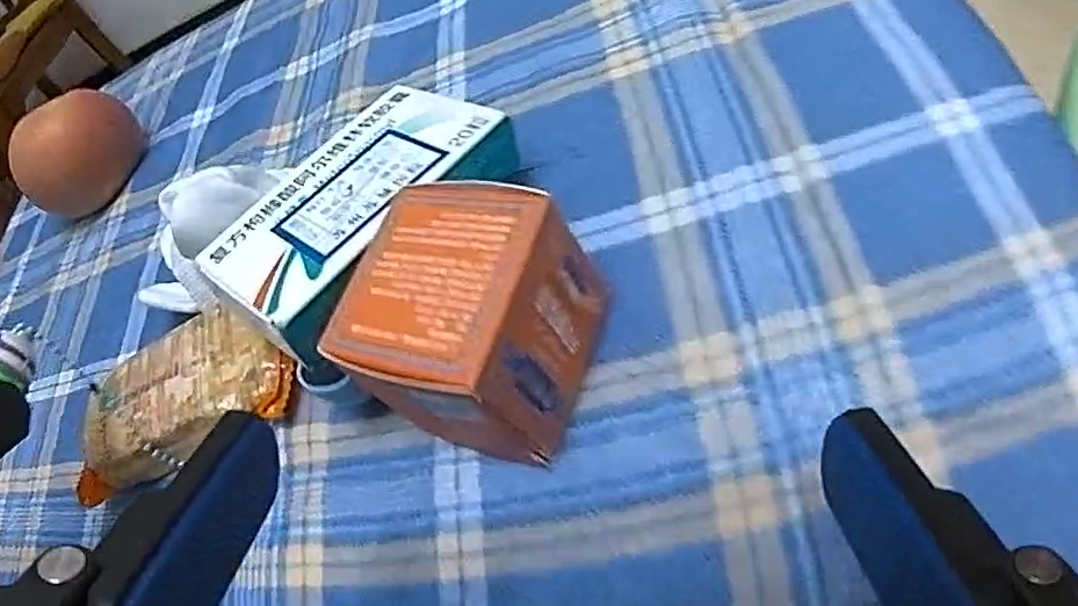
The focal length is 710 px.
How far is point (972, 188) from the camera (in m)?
0.160
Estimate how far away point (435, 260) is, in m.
0.154
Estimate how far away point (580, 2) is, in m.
0.269
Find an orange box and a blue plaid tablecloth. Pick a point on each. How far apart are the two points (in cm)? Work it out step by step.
Orange box: at (476, 325), depth ≈ 14.0 cm
Blue plaid tablecloth: at (662, 64), depth ≈ 23.1 cm
Difference in the image plane ≈ 8.9 cm
Depth difference = 23.1 - 14.0 = 9.1 cm
Total distance = sqrt(difference in the image plane^2 + depth difference^2) = sqrt(8.9^2 + 9.1^2) = 12.7 cm
